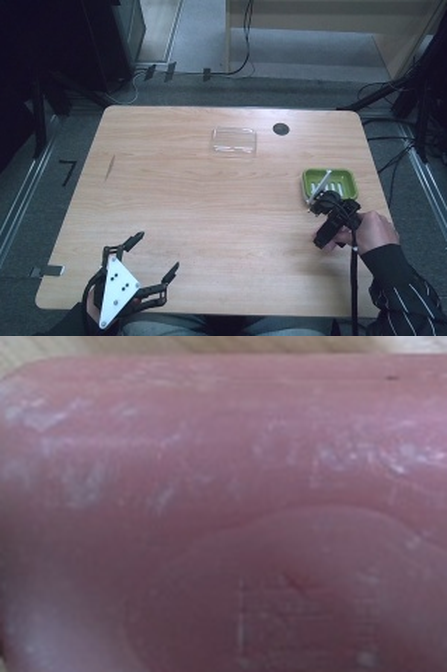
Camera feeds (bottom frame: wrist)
Give the 3D distance separating the spot at x=243, y=419 and the pink soap bar at x=305, y=553.
roughly 0.016 m

How far is the spot at x=21, y=346 from where the picture was taken?
roughly 0.118 m

camera to the spot at x=243, y=419 distance pls
roughly 0.063 m

If I drew a straight line from the spot at x=109, y=586 to the spot at x=387, y=421, how long would it be?
roughly 0.034 m

what is distance between the spot at x=290, y=506 and the spot at x=205, y=372
roughly 0.017 m

Give the depth of the spot at x=109, y=586 relative to the camera.
roughly 0.070 m

the depth at the pink soap bar at x=305, y=553?
roughly 0.068 m

